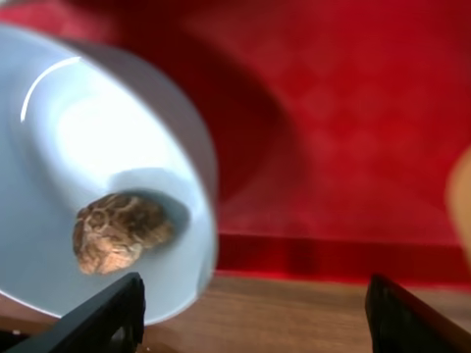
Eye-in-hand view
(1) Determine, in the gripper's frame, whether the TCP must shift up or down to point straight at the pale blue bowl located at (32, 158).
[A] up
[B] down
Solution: A
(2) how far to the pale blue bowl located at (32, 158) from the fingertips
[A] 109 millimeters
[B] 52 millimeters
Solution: A
